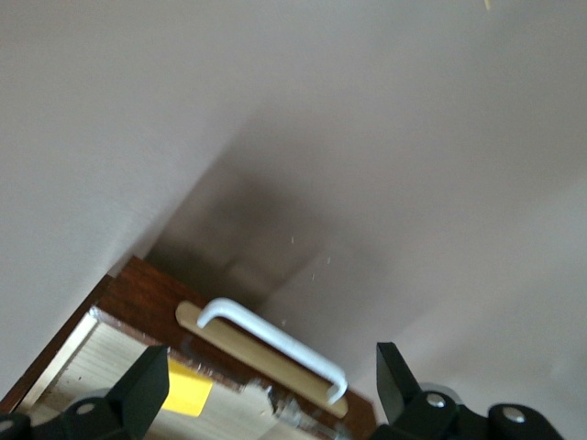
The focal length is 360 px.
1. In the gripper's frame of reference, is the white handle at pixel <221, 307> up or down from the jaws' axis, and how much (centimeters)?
3.1cm down
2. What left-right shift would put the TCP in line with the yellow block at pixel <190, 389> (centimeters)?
8.3cm to the left
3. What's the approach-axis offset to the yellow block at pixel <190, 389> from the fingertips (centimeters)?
14.4cm
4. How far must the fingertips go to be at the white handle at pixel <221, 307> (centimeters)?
15.2cm
